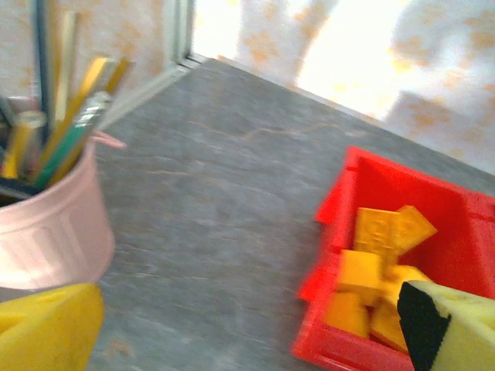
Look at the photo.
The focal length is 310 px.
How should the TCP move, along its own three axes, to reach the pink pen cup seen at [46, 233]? 11.5 cm to the left, 2.7 cm down, 7.3 cm forward
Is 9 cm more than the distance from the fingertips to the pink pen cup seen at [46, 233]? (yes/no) No
